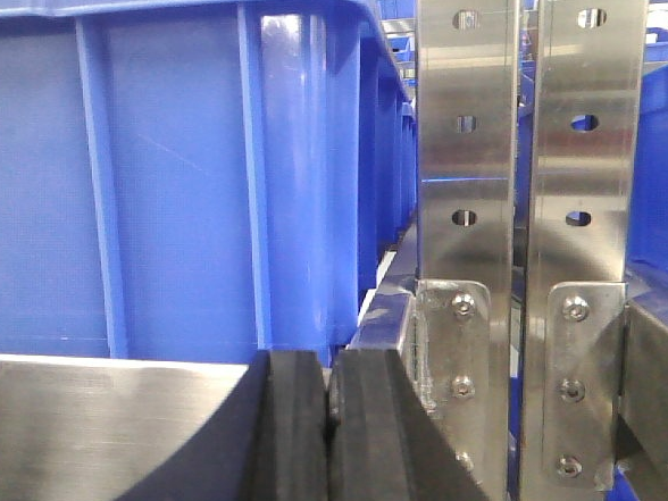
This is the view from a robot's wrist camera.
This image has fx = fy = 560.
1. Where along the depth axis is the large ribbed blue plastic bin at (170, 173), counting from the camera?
The large ribbed blue plastic bin at (170, 173) sits about 22.0 centimetres away.
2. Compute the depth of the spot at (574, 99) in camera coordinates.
It's 27.6 centimetres away.
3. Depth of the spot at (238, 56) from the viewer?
The spot at (238, 56) sits about 20.6 centimetres away.
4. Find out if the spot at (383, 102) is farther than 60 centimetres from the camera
no
